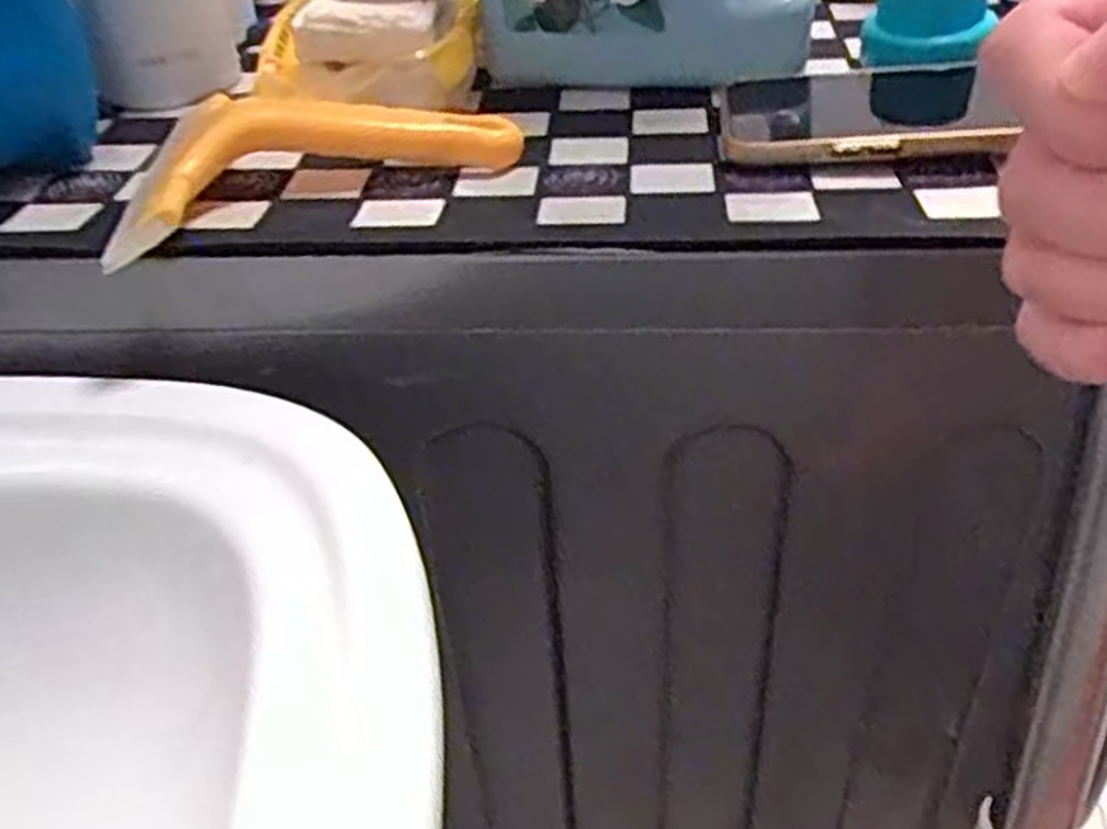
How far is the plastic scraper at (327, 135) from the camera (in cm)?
41.4
